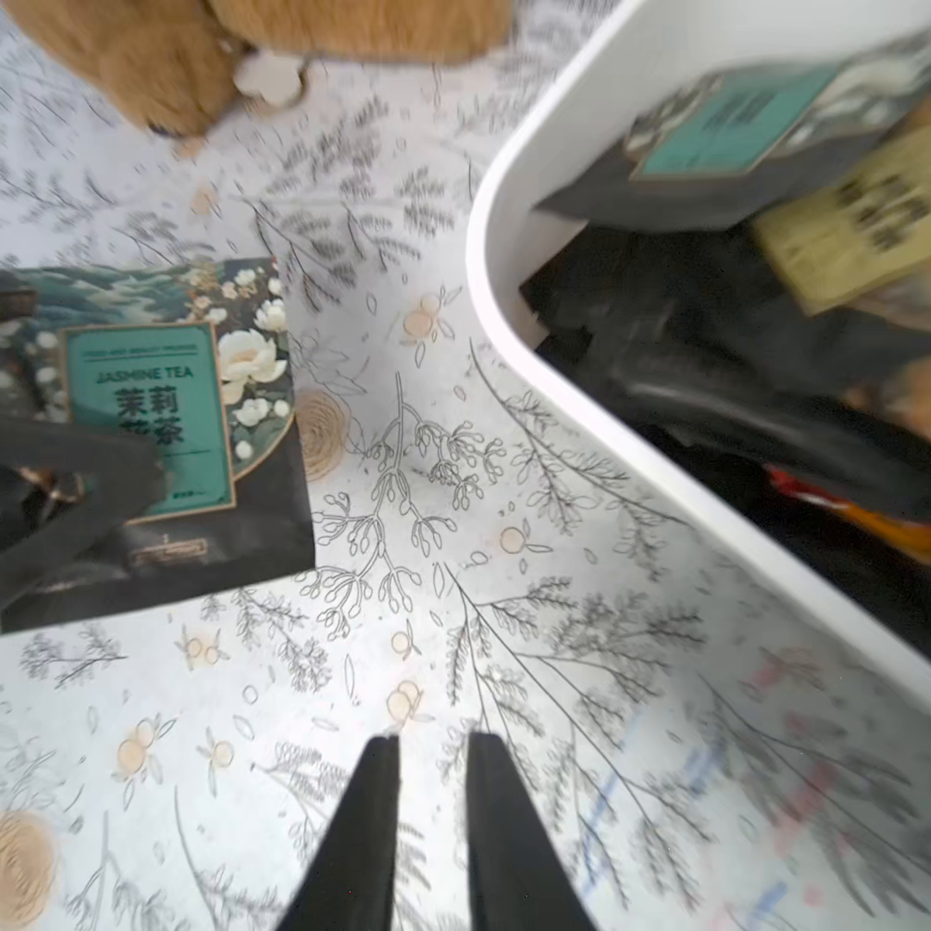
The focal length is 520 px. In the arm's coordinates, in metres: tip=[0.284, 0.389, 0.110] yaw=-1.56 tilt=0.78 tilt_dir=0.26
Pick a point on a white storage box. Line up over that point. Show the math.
White storage box: pixel (664, 40)
Going straight down, the gripper lands at: (497, 701)
Offset right in the image ≈ 0.066 m
Offset up in the image ≈ 0.190 m
Image right, in the arm's axes = (cos(yaw), sin(yaw)) = (cos(-1.56), sin(-1.56)) = (0.011, -1.000)
Image up, in the arm's axes = (-sin(yaw), cos(yaw)) = (1.000, 0.011)
Move = offset right × image right + offset up × image up = 0.066 × (0.011, -1.000) + 0.190 × (1.000, 0.011) = (0.191, -0.064) m
Goal = tip + move = (0.284, 0.389) + (0.191, -0.064) = (0.475, 0.325) m
Length of the move = √(0.191² + (-0.064)²) = 0.201 m
Lined up before the move (within 0.02 m)? 0.201 ≥ 0.02, so no
